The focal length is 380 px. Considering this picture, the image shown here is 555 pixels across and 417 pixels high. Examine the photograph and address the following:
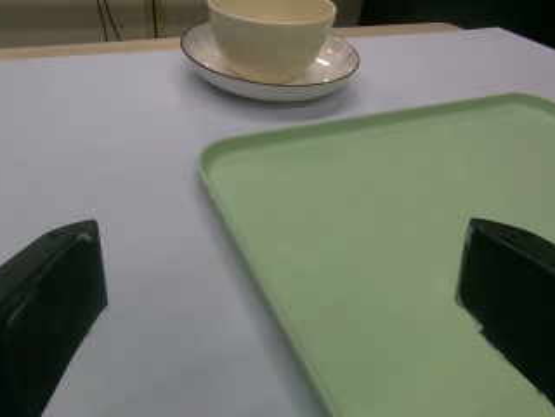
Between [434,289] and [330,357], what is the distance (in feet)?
0.254

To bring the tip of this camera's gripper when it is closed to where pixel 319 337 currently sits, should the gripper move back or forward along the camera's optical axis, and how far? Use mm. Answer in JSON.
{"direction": "forward", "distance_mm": 68}

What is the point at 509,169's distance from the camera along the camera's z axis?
32.0 centimetres

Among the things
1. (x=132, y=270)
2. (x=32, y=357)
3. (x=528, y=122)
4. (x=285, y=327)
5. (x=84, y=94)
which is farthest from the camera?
(x=528, y=122)

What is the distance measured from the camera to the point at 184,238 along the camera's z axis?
21.7 centimetres

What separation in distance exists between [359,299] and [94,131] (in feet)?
0.761

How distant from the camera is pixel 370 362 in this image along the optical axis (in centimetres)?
17.6

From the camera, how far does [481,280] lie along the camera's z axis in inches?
3.28

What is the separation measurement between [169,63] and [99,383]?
342 mm

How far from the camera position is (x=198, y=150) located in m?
0.285

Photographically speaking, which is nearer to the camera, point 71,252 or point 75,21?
point 71,252

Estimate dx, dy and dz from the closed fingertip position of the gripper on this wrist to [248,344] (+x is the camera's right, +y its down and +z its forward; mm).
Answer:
(-13, 57, 62)

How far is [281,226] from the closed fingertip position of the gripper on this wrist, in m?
0.119

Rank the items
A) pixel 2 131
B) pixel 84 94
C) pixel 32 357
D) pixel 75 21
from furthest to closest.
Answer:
1. pixel 75 21
2. pixel 84 94
3. pixel 2 131
4. pixel 32 357

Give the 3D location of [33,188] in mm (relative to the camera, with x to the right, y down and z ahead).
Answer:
(-158, -13, 228)

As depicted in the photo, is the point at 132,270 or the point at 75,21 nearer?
the point at 132,270

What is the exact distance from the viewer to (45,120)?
28.5 cm

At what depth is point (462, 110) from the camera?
0.383 m

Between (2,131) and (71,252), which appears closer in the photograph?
(71,252)

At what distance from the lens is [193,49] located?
0.383 m

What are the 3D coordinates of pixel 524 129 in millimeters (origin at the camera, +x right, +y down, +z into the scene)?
(233, -75, 377)

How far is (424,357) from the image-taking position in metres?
0.183

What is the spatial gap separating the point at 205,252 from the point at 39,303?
0.491 ft

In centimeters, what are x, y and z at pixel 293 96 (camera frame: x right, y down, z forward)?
(1.4, -9.9, 33.4)

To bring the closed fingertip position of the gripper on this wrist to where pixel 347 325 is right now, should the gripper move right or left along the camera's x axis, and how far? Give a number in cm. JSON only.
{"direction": "right", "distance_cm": 3.4}

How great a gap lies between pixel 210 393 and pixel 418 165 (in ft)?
0.756

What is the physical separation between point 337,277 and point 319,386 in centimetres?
6.7
